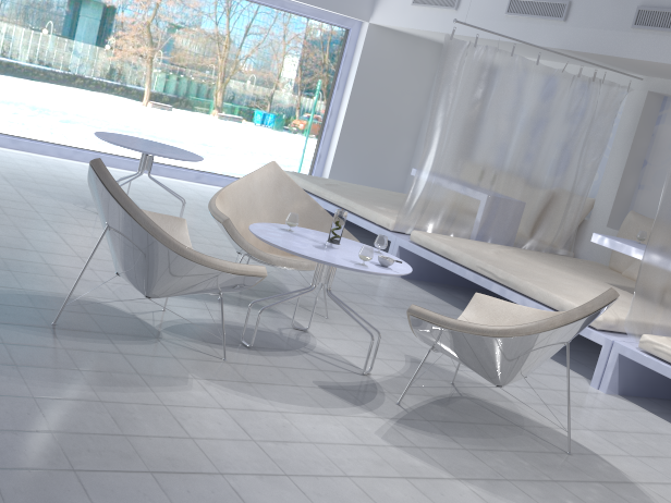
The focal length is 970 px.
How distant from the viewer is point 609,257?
8.33m

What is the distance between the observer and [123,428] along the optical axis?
329 cm

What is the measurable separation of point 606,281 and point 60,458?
515 cm

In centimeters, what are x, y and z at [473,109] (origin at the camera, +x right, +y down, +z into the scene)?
(105, -109, 744)

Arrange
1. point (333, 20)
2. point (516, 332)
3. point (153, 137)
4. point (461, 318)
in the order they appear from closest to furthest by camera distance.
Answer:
point (516, 332) < point (461, 318) < point (333, 20) < point (153, 137)

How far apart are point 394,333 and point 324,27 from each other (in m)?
6.90

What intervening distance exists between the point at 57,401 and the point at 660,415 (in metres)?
3.50

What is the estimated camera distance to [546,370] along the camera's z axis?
5.79 m

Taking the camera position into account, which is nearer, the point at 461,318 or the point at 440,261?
the point at 461,318

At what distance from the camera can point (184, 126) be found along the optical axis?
36.8 ft

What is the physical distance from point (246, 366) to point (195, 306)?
0.85m

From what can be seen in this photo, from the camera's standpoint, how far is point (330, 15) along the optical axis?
32.6 feet

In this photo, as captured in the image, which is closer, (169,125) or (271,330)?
(271,330)

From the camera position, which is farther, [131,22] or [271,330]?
[131,22]

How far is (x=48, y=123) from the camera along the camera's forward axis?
1039 centimetres

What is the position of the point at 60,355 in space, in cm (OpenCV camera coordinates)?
(-110, 42, 381)

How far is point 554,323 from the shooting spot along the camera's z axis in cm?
411

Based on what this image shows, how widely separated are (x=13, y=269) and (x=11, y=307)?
2.14 ft

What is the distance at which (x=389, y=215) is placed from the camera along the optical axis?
7807 mm

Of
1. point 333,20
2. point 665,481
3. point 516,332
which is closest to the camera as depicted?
point 516,332

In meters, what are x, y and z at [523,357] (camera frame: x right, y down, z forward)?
(0.79, 0.45, 4.21)

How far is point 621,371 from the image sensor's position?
18.5ft

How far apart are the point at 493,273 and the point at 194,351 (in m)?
2.75
